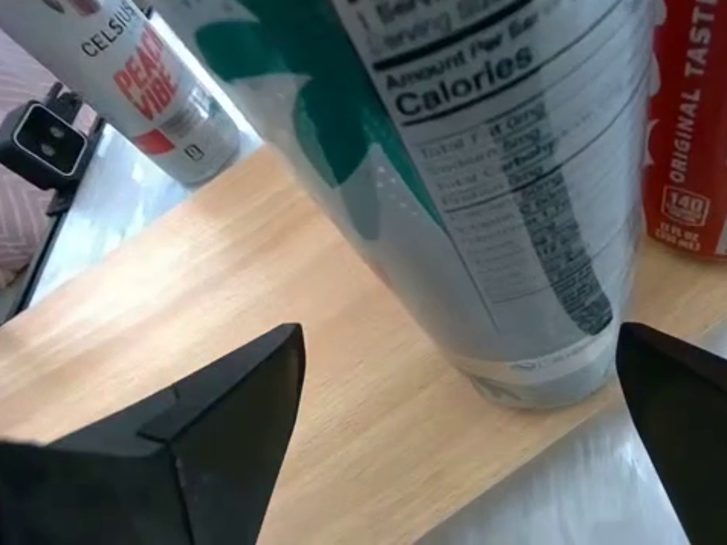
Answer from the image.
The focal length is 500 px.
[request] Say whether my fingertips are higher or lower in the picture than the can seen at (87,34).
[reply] Lower.
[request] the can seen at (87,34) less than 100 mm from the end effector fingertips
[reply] No.
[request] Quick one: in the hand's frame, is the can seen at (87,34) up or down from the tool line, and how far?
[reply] Up: 77 mm.
